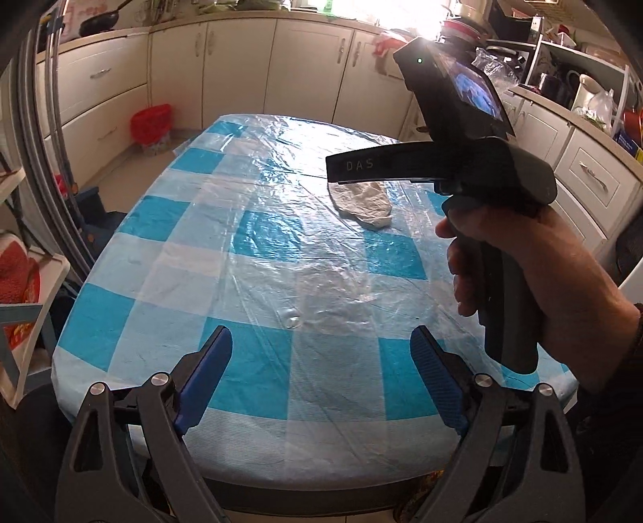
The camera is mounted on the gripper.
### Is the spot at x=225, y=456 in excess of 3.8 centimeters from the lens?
yes

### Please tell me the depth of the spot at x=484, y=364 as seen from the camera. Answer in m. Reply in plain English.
The depth of the spot at x=484, y=364 is 0.148 meters.

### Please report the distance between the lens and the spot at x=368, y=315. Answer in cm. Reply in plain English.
The depth of the spot at x=368, y=315 is 16.6 centimeters.

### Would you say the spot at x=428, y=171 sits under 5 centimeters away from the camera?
no

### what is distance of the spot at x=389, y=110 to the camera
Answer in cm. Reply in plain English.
The camera is separated from the spot at x=389, y=110 by 106.5 centimeters.

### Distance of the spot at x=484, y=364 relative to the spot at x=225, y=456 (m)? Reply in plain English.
The distance separating the spot at x=225, y=456 and the spot at x=484, y=364 is roughly 0.186 meters.

